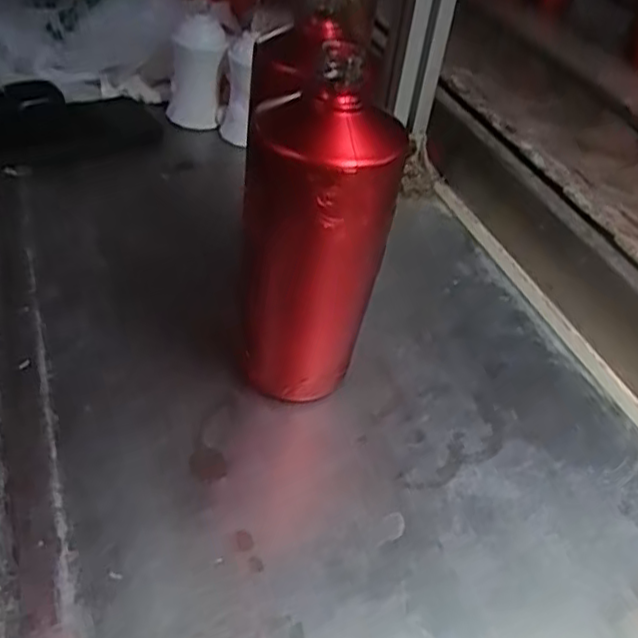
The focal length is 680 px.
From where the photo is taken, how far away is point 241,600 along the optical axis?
34.5 cm

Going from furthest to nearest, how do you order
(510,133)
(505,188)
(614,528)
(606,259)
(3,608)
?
(510,133) → (505,188) → (606,259) → (614,528) → (3,608)

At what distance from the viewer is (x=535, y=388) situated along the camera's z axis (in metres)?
0.504

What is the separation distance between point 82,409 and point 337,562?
18.2 centimetres

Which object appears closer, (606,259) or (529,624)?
(529,624)

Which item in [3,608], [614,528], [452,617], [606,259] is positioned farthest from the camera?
[606,259]

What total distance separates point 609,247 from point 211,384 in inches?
14.10

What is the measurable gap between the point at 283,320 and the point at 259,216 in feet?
0.219

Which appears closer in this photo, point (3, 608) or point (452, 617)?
point (3, 608)

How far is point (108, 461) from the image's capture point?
0.392 metres

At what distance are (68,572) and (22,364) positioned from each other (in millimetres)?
147

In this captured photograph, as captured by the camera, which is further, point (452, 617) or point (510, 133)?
point (510, 133)

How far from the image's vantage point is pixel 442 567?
0.378 m

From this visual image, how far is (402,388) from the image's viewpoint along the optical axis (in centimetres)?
47.6

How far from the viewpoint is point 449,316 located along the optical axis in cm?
54.5

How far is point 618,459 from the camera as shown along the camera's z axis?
1.490 ft

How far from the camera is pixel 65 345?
47.1 centimetres

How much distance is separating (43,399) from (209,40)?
525 mm

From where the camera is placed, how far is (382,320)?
51.7cm

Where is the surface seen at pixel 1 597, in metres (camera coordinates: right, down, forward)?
(-0.149, 0.131, 0.321)

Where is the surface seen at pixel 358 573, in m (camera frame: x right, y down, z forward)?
(0.021, 0.136, 0.365)

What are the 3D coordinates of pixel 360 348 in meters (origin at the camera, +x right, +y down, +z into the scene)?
(0.030, 0.021, 0.487)

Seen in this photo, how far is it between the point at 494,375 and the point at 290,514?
0.199 metres
